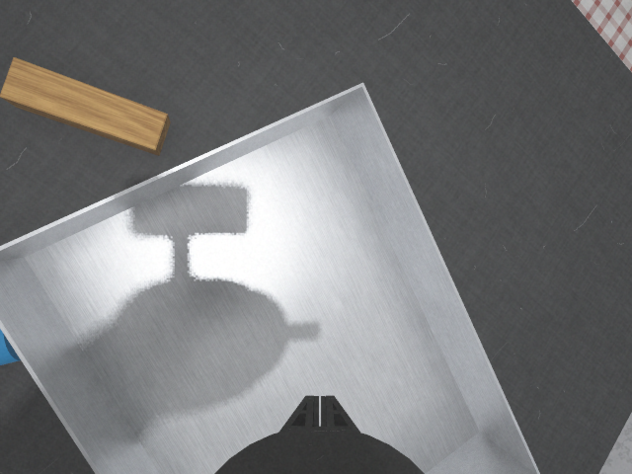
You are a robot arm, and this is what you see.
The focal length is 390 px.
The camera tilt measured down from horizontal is 74 degrees.
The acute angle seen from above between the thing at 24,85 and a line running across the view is 17 degrees.
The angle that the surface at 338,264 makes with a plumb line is 90 degrees.
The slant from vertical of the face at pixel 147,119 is 90 degrees.
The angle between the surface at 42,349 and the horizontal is 90 degrees.
